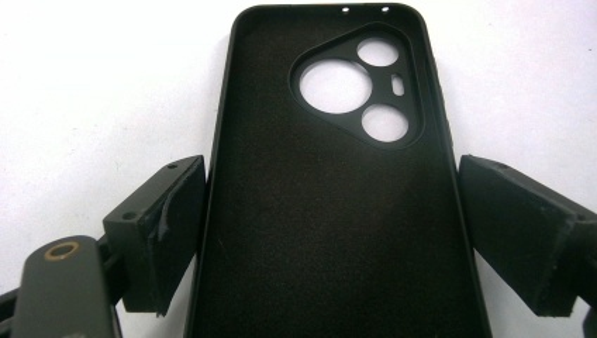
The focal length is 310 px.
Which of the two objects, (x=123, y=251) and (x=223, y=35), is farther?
(x=223, y=35)

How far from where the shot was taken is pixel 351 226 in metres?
0.083

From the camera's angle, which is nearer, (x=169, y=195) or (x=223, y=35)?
(x=169, y=195)

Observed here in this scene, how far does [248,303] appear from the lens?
0.248 feet

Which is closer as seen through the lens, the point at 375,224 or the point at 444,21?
the point at 375,224

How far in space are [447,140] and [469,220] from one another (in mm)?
25

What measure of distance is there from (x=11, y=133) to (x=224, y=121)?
9.1 centimetres

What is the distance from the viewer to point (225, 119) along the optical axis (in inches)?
3.87

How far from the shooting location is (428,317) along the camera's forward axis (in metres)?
0.074

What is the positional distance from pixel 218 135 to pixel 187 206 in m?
0.025

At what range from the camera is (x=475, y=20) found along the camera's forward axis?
0.141 metres

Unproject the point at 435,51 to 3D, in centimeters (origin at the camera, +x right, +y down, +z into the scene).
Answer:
(6.0, -5.2, 13.3)

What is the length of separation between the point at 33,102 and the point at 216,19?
0.280 feet

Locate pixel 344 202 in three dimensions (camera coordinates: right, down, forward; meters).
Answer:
(0.013, 0.009, 0.087)

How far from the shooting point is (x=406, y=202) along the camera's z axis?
0.284 feet

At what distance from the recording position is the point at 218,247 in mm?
81

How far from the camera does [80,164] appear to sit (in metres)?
0.112

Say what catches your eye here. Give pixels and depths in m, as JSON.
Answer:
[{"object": "black phone case", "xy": [331, 175], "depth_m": 0.091}]
